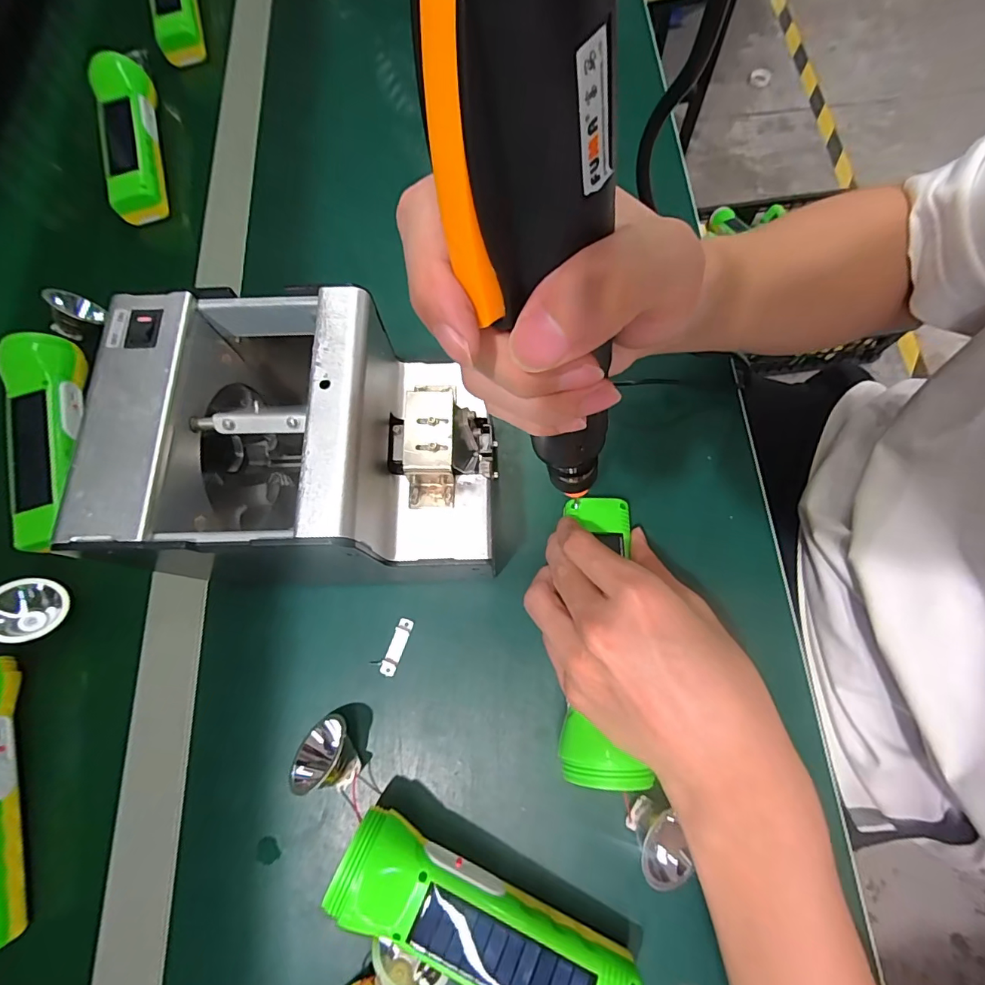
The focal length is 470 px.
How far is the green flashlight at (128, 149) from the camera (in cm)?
44.2
